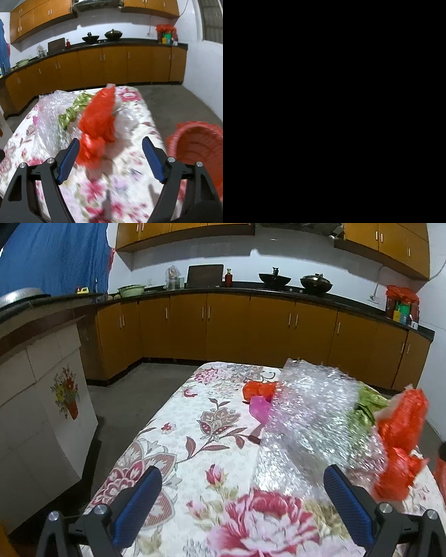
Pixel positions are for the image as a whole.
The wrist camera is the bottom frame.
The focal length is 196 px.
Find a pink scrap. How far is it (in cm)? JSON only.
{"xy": [259, 408], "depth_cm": 29.0}
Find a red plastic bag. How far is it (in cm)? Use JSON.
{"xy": [401, 442], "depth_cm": 19.4}
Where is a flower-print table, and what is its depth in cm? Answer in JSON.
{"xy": [194, 435], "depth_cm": 31.4}
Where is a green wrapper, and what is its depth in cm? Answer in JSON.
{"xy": [366, 410], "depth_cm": 23.4}
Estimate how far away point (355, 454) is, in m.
0.206
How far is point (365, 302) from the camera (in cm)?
168.0
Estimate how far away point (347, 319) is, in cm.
139.8
